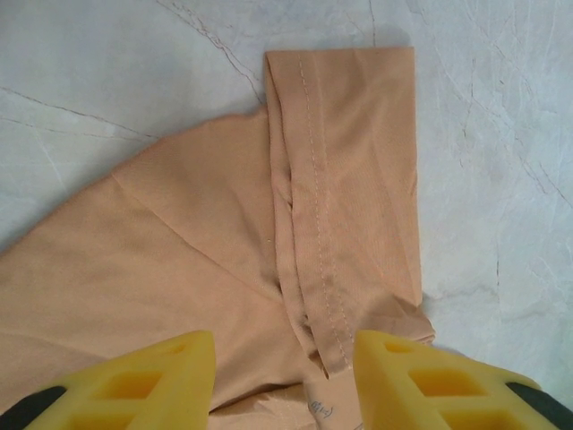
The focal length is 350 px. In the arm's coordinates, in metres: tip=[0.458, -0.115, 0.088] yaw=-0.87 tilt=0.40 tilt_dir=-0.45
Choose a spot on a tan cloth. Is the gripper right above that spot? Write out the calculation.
Tan cloth: at (261, 228)
Where the gripper would land: (228, 258)
Gap right in the image ≈ 0.015 m
Gap up in the image ≈ 0.011 m
Image right, in the arm's axes = (cos(yaw), sin(yaw)) = (cos(-0.87), sin(-0.87)) = (0.645, -0.764)
Image up, in the arm's axes = (-sin(yaw), cos(yaw)) = (0.764, 0.645)
Move = gap right * image right + gap up * image up = 0.015 * (0.645, -0.764) + 0.011 * (0.764, 0.645) = (0.018, -0.004) m
New position = tip + move = (0.458, -0.115) + (0.018, -0.004) = (0.476, -0.119) m
Length of the move = sqrt(0.018^2 + (-0.004)^2) = 0.018 m
Lined up (within 0.02 m)? 0.018 < 0.02, so yes
